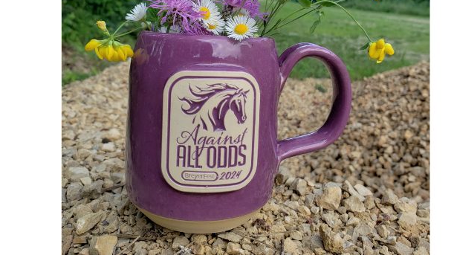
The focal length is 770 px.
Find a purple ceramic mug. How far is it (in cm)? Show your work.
Location: (215, 126)
Edge pixels: (132, 201), (308, 43)
Span in the image = sqrt((308 - 132)^2 + (201 - 43)^2) = 237 px
Physical span: about 13.6 cm
Depth = focal length * physical span / span in the image = 770 * 13.6 / 237 = 44.2 cm
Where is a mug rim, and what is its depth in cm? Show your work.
Location: (206, 36)
Edge pixels: (140, 33), (273, 41)
Span in the image = sqrt((273 - 140)^2 + (41 - 33)^2) = 133 px
Physical span: about 7.7 cm
Depth = focal length * physical span / span in the image = 770 * 7.7 / 133 = 44.6 cm
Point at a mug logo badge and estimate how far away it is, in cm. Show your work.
Location: (210, 130)
Edge pixels: (204, 191), (215, 72)
Span in the image = sqrt((215 - 204)^2 + (191 - 72)^2) = 120 px
Physical span: about 6.8 cm
Depth = focal length * physical span / span in the image = 770 * 6.8 / 120 = 43.6 cm
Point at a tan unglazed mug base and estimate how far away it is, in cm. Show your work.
Location: (198, 224)
Edge pixels: (139, 208), (246, 221)
Span in the image = sqrt((246 - 139)^2 + (221 - 208)^2) = 108 px
Physical span: about 6.4 cm
Depth = focal length * physical span / span in the image = 770 * 6.4 / 108 = 45.6 cm
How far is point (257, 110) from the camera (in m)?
0.445
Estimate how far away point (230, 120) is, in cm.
43.7
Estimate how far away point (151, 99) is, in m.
0.443
